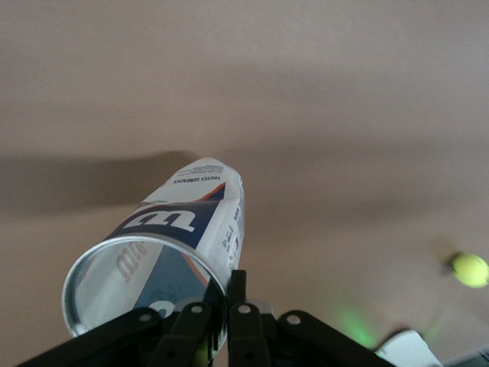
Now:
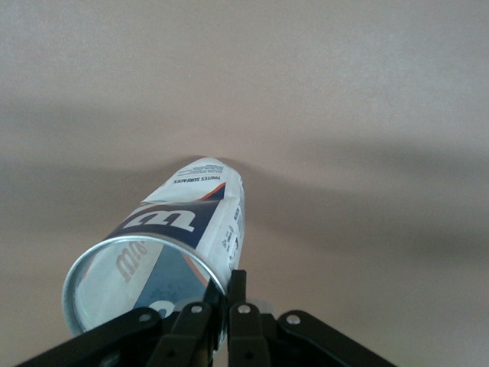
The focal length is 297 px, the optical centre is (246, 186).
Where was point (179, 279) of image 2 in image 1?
moved
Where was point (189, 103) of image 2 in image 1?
[157, 128]
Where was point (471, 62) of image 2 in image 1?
[387, 71]
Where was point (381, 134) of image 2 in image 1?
[324, 135]
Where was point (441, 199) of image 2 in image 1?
[367, 178]
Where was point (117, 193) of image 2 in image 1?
[92, 221]
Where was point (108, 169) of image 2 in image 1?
[80, 200]
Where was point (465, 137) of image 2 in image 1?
[383, 129]
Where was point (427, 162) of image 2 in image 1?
[357, 152]
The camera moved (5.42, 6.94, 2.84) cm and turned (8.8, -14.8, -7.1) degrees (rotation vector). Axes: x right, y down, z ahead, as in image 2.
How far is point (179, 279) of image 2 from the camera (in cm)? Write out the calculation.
Same point in image 1: it moved, so can't triangulate
Estimated depth ≈ 18.9 cm
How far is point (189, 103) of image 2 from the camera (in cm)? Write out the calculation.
Same point in image 1: (157, 128)
Lens distortion: small
With the camera's turn undone = (157, 128) rotated by (-8.8, 14.8, 7.1) degrees = (242, 170)
Shift in y = 170 - 103 = 67 px
Pixels from centre = 170 - 186 = -16 px
Depth = (focal length × move down - pixels from centre × move ahead) / shift = (297 × 6.94 - (-16) × 2.84) / 67 = (2061.18 - (-45.44)) / 67 = 2106.62 / 67 = 31.4 cm
